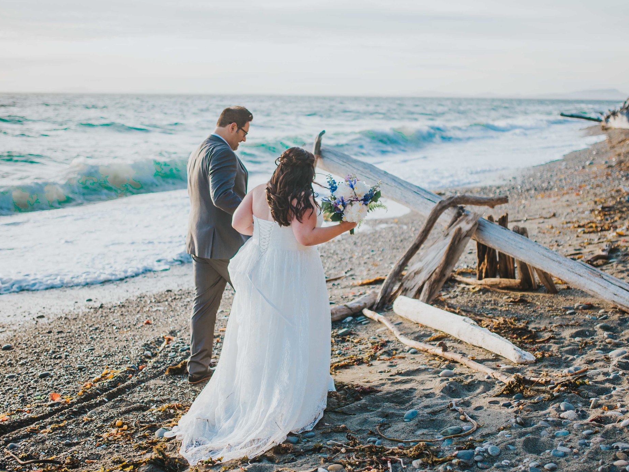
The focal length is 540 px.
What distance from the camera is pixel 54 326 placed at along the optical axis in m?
6.79

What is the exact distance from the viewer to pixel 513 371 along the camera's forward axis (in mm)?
4444

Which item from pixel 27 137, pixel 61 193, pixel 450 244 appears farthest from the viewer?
pixel 27 137

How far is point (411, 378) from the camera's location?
4.63 m

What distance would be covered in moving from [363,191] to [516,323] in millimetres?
2634

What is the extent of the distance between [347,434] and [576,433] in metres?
1.50

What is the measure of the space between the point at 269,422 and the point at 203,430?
507 millimetres

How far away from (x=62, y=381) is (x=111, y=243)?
5439 millimetres

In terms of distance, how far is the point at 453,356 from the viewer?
15.8 feet

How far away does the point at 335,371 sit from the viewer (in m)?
5.05

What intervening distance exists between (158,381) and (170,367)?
19 centimetres

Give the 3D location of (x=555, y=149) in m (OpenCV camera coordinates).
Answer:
(11.34, -4.04, 24.65)

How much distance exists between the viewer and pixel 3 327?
680 cm

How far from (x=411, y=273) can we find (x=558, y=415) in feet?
9.31

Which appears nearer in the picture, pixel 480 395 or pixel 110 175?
pixel 480 395

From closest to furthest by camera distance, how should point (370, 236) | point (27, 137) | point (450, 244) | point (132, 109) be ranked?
1. point (450, 244)
2. point (370, 236)
3. point (27, 137)
4. point (132, 109)

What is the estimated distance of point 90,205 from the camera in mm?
14749

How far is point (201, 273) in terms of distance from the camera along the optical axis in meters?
5.01

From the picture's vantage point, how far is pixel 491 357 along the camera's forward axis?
4.77m

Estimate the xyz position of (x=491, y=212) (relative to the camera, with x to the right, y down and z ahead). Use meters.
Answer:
(3.27, -0.43, 9.76)

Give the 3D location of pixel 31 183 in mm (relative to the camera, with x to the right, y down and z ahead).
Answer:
(-7809, -1461, 15418)

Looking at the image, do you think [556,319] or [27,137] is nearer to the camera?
[556,319]

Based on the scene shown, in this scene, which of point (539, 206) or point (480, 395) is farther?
point (539, 206)
